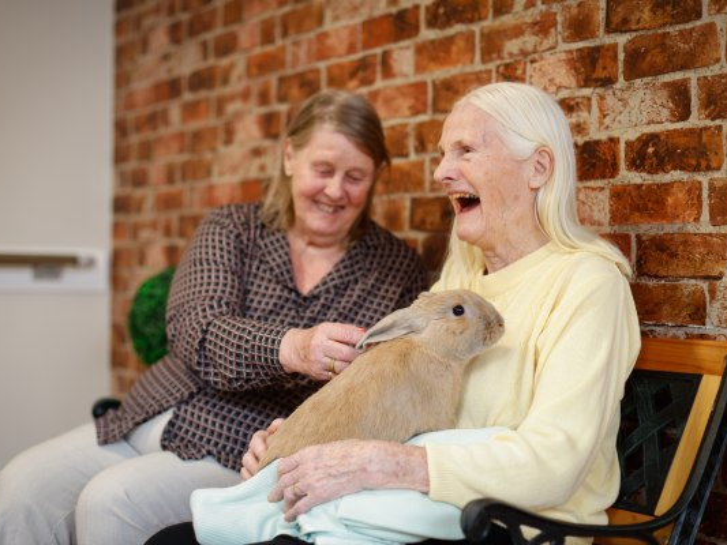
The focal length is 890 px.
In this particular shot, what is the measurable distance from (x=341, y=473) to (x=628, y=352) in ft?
1.82

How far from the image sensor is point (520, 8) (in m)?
2.26

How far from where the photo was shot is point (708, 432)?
5.08ft

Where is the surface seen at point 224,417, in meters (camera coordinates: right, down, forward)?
(-0.34, 0.36, 2.20)

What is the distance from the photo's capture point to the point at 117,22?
3794 mm

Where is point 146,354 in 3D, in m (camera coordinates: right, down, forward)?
(-0.75, 0.28, 3.06)

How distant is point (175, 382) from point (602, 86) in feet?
4.22

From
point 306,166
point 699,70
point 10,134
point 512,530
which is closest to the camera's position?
point 512,530

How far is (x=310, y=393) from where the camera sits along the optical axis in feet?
7.37

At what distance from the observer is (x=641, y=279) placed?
1.99 m

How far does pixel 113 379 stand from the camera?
3780 mm

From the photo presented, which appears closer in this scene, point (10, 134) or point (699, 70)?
point (699, 70)

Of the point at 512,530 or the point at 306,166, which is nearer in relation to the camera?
the point at 512,530

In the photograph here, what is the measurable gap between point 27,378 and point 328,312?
71.8 inches

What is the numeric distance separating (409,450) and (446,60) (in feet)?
4.38

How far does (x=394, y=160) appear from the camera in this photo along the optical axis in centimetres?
265

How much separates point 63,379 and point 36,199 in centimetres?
75

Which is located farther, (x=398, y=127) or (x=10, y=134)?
(x=10, y=134)

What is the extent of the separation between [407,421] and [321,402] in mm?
157

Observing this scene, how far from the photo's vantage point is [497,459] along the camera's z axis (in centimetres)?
146

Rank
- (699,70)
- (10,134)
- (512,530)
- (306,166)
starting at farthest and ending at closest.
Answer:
(10,134)
(306,166)
(699,70)
(512,530)

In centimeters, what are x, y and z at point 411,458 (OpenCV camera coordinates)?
(8, 31, 147)

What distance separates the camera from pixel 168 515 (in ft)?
6.91
